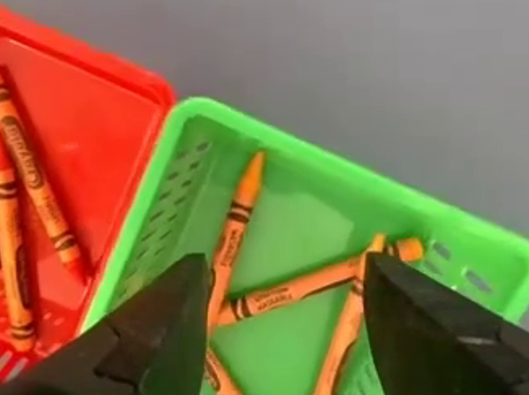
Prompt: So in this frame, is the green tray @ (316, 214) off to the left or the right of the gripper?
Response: right

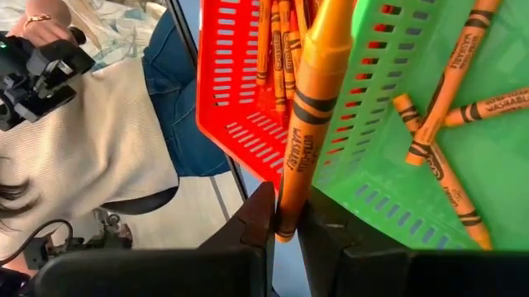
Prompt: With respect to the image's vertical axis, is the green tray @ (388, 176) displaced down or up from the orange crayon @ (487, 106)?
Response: down

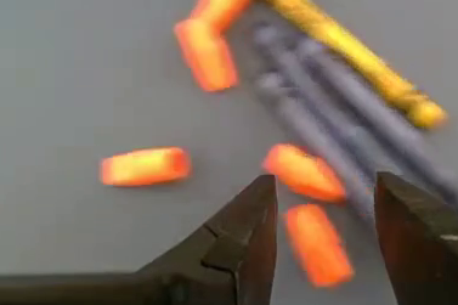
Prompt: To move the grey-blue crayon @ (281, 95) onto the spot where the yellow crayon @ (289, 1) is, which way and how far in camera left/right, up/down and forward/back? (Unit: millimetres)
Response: right 3 millimeters, up 33 millimeters, forward 3 millimeters

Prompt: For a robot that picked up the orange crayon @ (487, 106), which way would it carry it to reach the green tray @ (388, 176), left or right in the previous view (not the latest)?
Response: left

